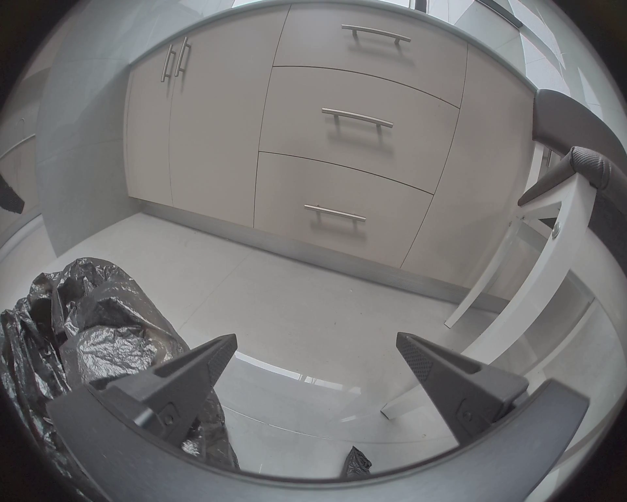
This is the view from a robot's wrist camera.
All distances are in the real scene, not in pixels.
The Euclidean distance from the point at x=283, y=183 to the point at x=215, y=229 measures 37.5 centimetres.
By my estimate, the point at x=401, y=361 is 32.9 centimetres from the camera.
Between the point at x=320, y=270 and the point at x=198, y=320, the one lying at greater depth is the point at x=320, y=270.
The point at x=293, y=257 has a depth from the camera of 59.4 centimetres.
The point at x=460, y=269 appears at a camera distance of 42.1 centimetres.
